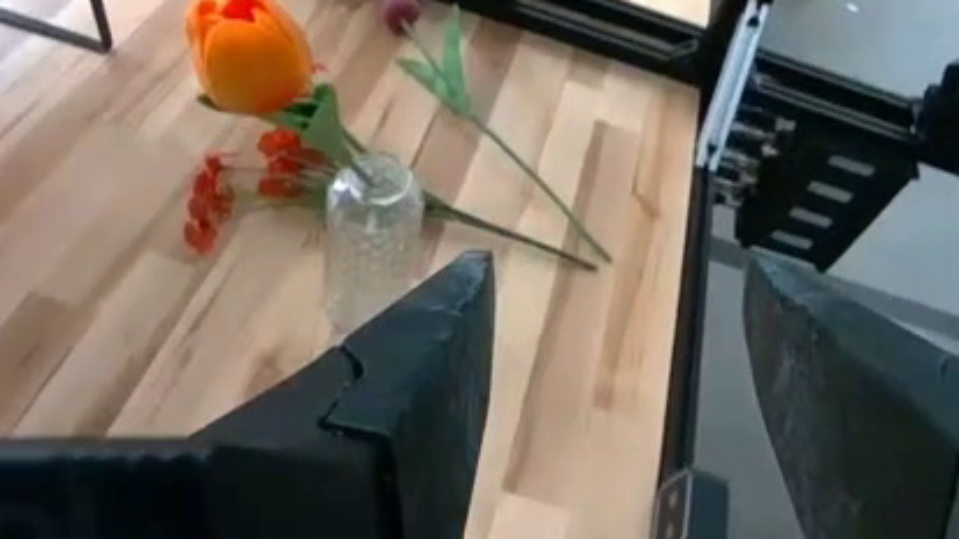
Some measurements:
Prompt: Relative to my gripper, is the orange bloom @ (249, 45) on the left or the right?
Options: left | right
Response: left

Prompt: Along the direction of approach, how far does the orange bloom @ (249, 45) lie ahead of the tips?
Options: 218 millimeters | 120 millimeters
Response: 120 millimeters

